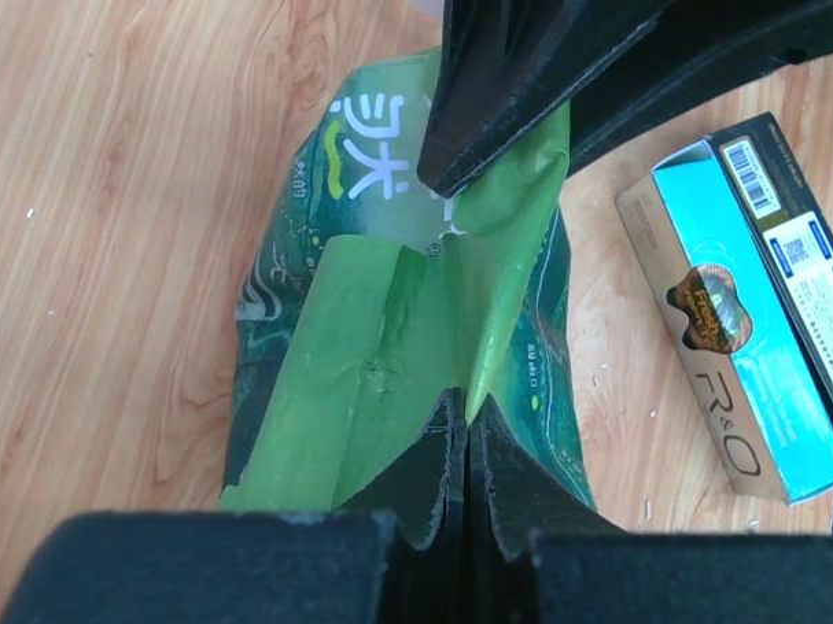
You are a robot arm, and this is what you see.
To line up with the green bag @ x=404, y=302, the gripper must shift left.
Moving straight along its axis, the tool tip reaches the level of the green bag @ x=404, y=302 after 32 millimetres.
